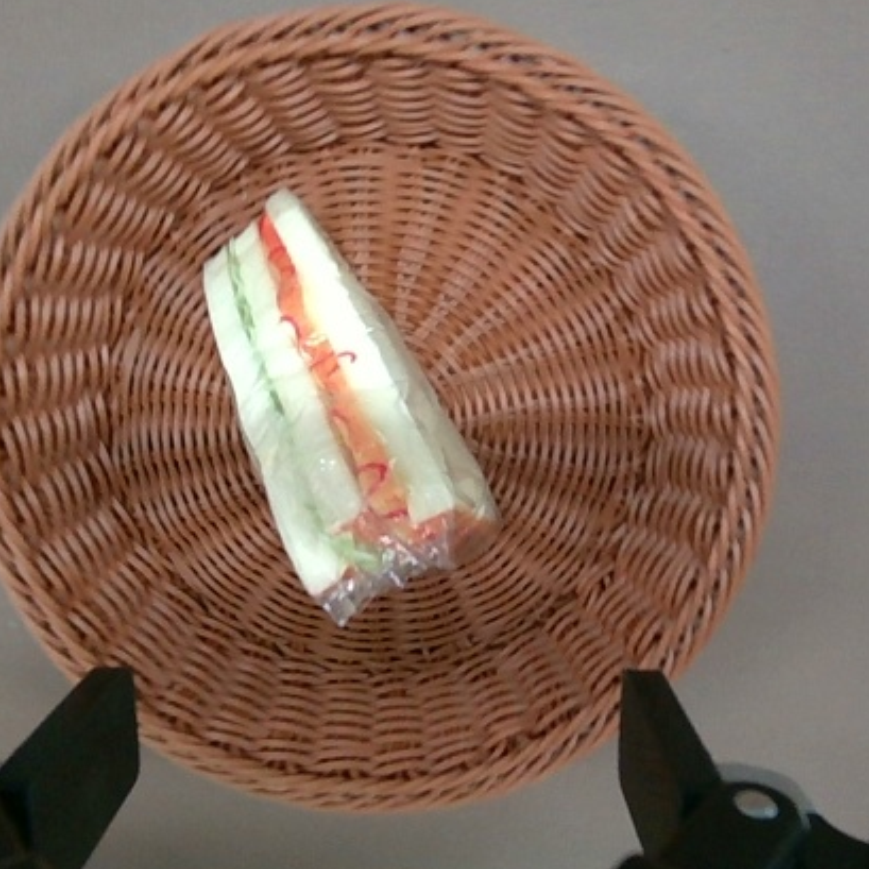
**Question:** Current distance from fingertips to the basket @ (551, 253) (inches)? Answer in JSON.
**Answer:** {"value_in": 8.2}

